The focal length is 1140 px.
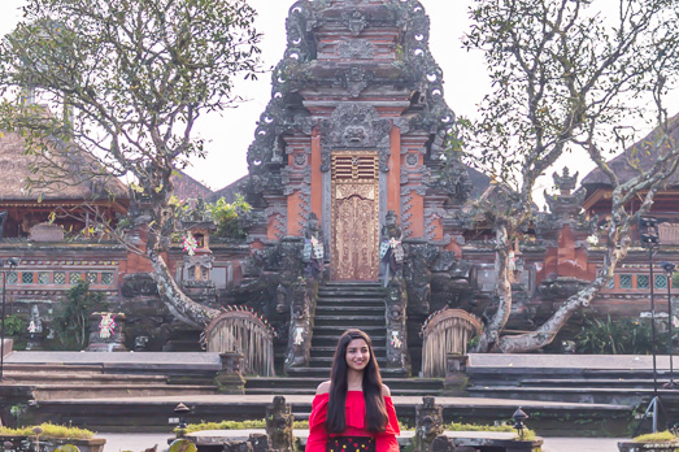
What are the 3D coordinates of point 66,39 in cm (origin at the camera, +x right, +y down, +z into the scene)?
(-472, -323, 1994)

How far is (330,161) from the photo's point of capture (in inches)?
930

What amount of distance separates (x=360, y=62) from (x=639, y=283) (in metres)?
7.33

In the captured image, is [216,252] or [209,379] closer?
[209,379]

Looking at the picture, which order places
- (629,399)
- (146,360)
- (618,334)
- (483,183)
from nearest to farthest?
(629,399) → (146,360) → (618,334) → (483,183)

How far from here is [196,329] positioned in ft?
69.6

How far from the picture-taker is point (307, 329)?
19.3 meters

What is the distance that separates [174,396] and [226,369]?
1.35m

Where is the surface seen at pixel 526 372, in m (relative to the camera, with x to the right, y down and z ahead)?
(2.69, 2.10, 16.39)

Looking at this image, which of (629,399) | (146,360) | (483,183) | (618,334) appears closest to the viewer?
(629,399)

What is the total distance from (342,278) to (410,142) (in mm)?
3203

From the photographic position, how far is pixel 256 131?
24.5m

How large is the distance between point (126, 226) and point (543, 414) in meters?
10.8

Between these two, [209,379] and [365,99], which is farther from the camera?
[365,99]

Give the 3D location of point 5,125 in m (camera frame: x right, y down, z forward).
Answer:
(-6.06, -1.82, 20.84)

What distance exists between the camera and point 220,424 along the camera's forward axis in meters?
13.6

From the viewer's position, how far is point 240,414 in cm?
1478

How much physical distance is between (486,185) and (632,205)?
235 inches

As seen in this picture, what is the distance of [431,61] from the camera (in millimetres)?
24759

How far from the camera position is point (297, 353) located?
18.7 m

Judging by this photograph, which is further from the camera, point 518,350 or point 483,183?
point 483,183

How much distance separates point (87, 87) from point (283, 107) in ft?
17.4

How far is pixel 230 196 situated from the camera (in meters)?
39.3
